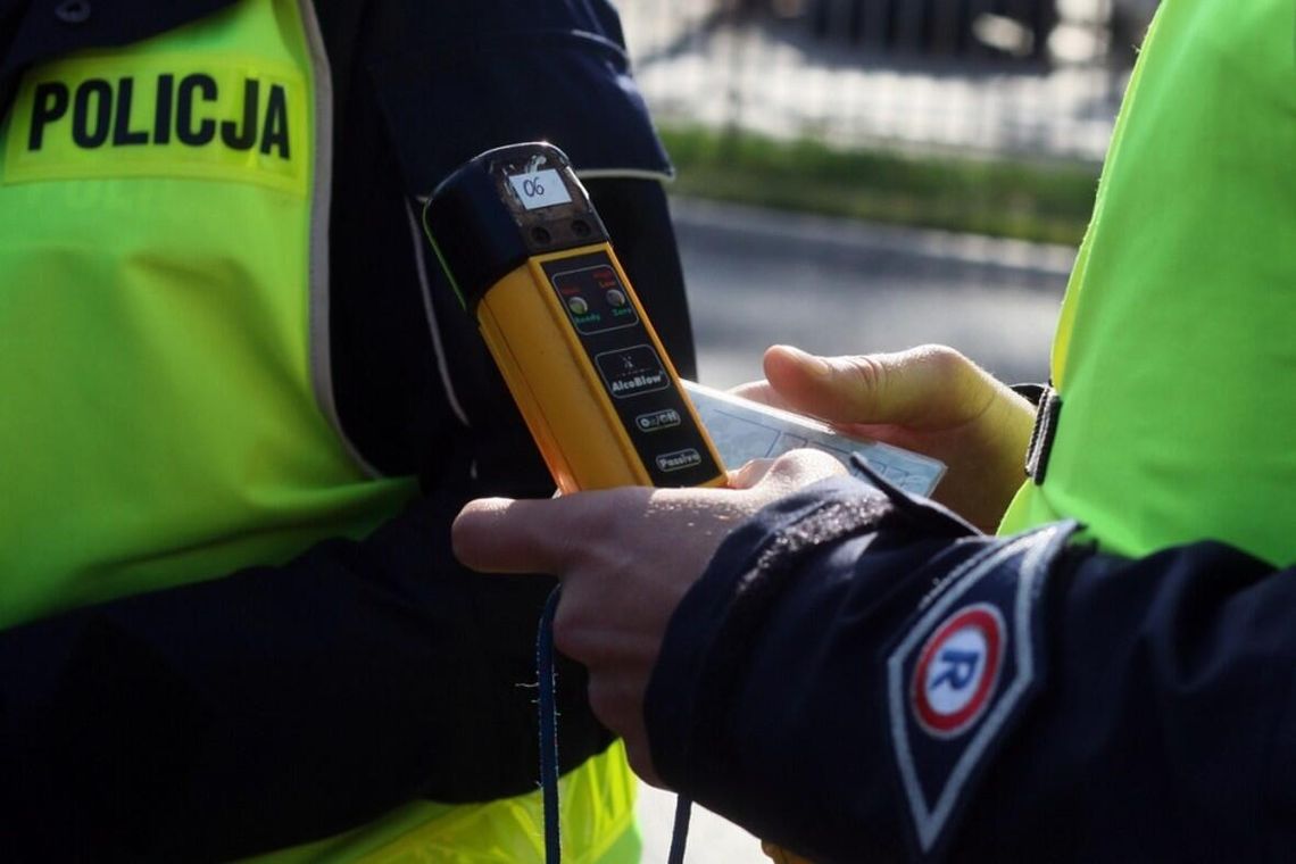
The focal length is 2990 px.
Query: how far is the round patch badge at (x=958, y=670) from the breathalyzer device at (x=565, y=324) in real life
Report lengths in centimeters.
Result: around 23.2cm
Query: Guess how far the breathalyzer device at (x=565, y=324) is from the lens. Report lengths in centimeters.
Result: around 114.2cm
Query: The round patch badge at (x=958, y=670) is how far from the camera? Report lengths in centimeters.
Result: around 99.6cm
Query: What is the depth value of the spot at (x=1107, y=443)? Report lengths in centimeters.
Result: around 104.1cm
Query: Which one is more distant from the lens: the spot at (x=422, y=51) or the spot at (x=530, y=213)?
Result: the spot at (x=422, y=51)
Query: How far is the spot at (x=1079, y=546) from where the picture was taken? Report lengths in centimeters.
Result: around 101.7cm
